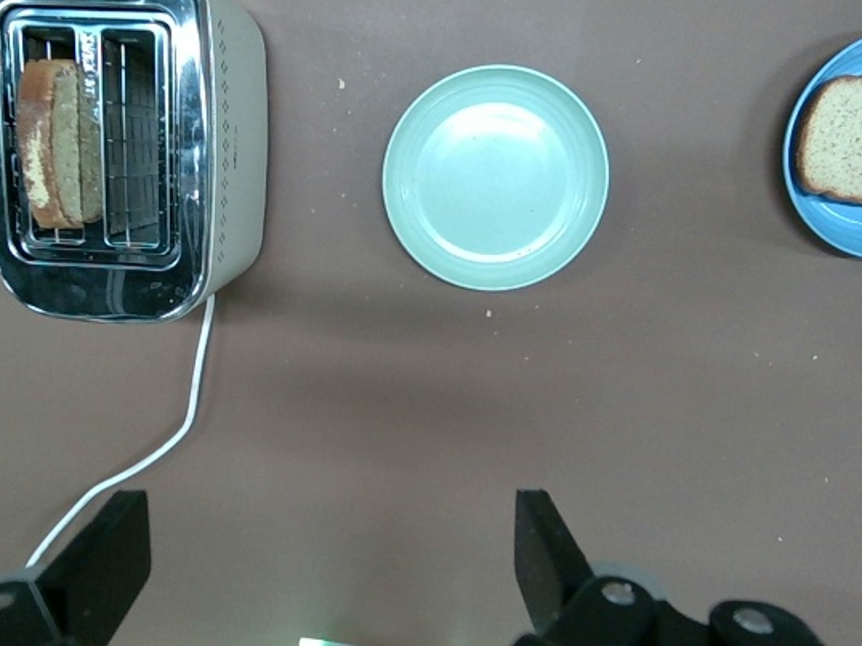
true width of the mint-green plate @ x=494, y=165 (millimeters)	198
